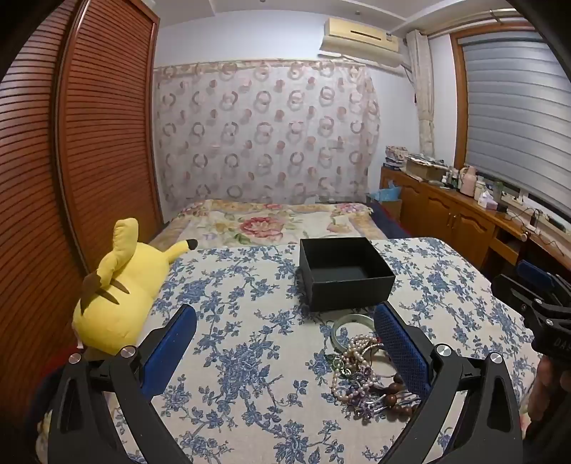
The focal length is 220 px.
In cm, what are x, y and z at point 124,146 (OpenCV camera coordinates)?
(-77.9, -46.9, 77.4)

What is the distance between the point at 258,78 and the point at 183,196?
56.06 inches

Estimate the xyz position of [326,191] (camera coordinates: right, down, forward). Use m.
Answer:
(0.430, -0.542, 2.257)

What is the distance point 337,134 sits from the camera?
1977mm

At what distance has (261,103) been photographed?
1.787m

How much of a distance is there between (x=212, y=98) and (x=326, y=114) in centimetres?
112.7

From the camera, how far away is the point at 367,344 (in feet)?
0.785

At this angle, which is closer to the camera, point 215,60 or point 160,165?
point 215,60

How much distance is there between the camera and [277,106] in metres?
1.819

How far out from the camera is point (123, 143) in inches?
30.07

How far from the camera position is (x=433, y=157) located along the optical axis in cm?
174.6

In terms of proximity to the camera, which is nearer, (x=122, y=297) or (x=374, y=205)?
(x=122, y=297)

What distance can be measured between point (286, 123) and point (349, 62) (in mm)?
991

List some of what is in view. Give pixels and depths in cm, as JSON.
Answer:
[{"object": "yellow plush toy", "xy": [117, 292], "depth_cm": 43.9}]

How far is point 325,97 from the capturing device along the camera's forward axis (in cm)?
180.0

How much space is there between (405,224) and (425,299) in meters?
1.797

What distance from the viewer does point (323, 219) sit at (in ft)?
4.468

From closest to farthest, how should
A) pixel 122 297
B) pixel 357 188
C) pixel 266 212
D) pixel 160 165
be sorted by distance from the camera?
pixel 122 297, pixel 266 212, pixel 160 165, pixel 357 188
